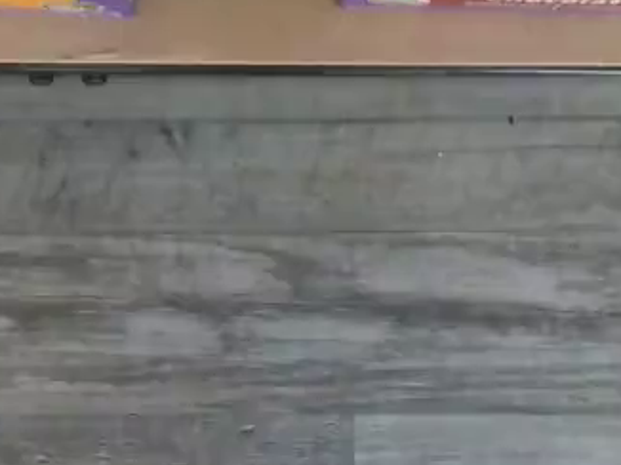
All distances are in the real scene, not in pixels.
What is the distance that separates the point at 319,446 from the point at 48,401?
11.4cm

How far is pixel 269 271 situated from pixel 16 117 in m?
0.12

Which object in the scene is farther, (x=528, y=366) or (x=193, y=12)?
(x=528, y=366)

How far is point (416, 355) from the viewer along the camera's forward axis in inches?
19.17

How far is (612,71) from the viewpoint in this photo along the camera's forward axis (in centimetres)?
43.0

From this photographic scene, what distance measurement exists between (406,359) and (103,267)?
0.434 feet

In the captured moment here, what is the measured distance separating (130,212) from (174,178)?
0.077ft

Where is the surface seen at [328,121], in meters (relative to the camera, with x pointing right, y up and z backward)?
(0.008, 0.047, -0.484)

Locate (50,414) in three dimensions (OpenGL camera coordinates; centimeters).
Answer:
(-10.8, -7.6, -47.6)

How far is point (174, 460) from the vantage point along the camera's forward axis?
1.574 ft

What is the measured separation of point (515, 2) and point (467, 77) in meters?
0.10

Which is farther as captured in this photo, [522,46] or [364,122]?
[364,122]

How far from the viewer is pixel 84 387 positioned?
0.48m

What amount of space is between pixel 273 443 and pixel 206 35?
175 millimetres

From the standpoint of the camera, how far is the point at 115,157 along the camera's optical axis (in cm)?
47.7

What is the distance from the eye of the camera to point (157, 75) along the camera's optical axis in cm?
47.8

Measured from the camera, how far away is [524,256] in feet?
1.61

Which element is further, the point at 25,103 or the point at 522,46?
the point at 25,103

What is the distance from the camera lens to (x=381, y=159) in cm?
48.6

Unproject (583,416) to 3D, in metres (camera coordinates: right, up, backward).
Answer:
(0.112, -0.076, -0.492)

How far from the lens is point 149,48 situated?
41.0 cm
